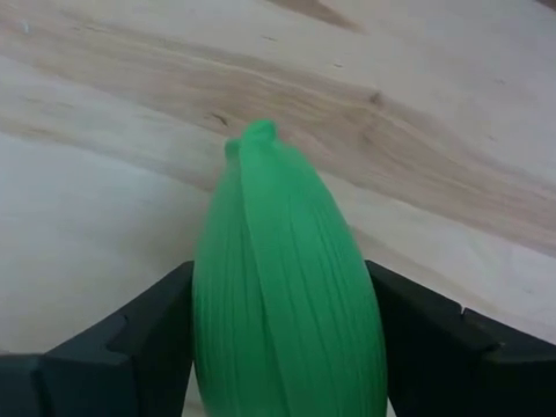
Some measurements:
[request] I want to know how far the spot at pixel (7, 299) is from the camera. Use a full sentence.
[reply] The spot at pixel (7, 299) has a depth from the camera of 9.7 centimetres.
[request] Guess how far the spot at pixel (198, 17) is from the lens. Use a full sentence.
[reply] Along the camera's viewing axis, the spot at pixel (198, 17) is 11.4 centimetres out.
[request] Straight-line distance, the spot at pixel (504, 162) to the spot at pixel (138, 19)? Use a full sentence.
[reply] The actual distance between the spot at pixel (504, 162) and the spot at pixel (138, 19) is close to 13.2 centimetres.
[request] Okay, the spot at pixel (504, 162) versus the spot at pixel (118, 70): which one's closer to the camera? Use a full sentence.
[reply] Checking the spot at pixel (504, 162) against the spot at pixel (118, 70), the one with less depth is the spot at pixel (118, 70).
[request] how far between the spot at pixel (324, 393) and the spot at pixel (198, 17)
Use a full sentence.
[reply] The spot at pixel (198, 17) lies at a distance from the spot at pixel (324, 393) of about 10.8 centimetres.
[request] More than 7 centimetres between the camera and the spot at pixel (138, 19)? Answer yes or no.
[reply] Yes.
[request] Compare the depth of the spot at pixel (381, 87) and the spot at pixel (324, 393); which is closer to the camera? Use a full sentence.
[reply] Comparing the spot at pixel (381, 87) and the spot at pixel (324, 393), the smaller distance from the camera belongs to the spot at pixel (324, 393).
